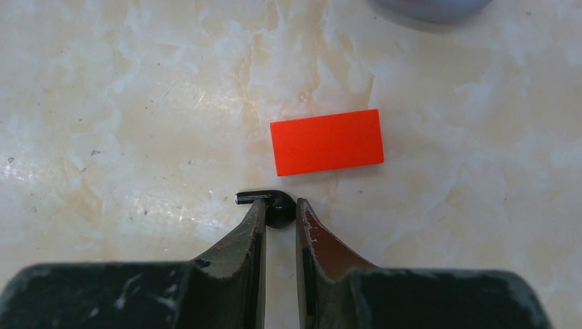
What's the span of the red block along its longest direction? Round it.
0.05 m
